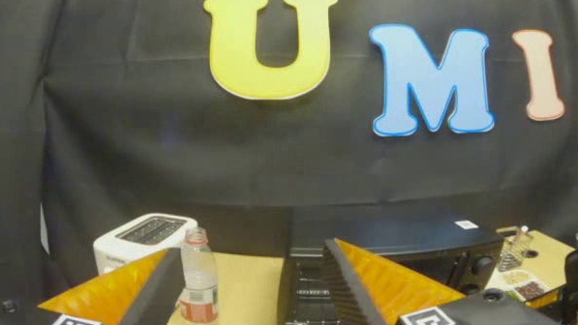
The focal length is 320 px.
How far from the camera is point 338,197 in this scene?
775mm

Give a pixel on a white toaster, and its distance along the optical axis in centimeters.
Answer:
(145, 238), 49.5 centimeters

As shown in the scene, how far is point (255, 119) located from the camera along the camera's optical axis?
0.758 m

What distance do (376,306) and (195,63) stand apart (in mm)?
771

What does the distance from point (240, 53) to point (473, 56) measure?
0.667 metres

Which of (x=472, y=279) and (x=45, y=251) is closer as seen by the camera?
(x=472, y=279)

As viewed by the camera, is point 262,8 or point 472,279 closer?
point 472,279

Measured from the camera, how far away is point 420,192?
0.767 m

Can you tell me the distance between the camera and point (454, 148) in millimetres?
753

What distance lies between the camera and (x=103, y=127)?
0.738 meters

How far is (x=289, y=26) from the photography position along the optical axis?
0.739 meters

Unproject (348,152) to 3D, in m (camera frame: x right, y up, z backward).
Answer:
(0.148, 0.025, -0.764)

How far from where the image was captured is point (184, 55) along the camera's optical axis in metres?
0.729

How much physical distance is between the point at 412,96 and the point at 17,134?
1.059 metres

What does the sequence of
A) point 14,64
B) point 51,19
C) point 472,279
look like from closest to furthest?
1. point 472,279
2. point 14,64
3. point 51,19

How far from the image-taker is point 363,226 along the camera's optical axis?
1.758 feet

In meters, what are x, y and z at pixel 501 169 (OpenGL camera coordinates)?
(0.623, -0.058, -0.751)

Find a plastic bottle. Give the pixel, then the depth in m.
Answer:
[198,283], 0.434 m

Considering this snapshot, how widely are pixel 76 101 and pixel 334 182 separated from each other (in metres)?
0.762

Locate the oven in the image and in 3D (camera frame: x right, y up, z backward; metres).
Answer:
[397, 245], at (0.169, -0.149, -0.446)
